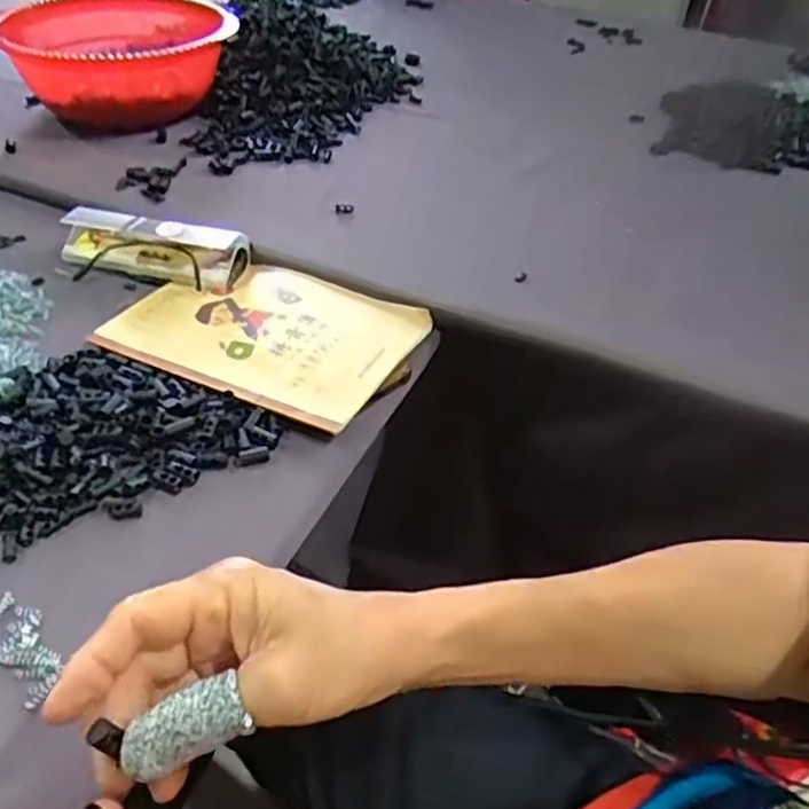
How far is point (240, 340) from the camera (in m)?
0.533
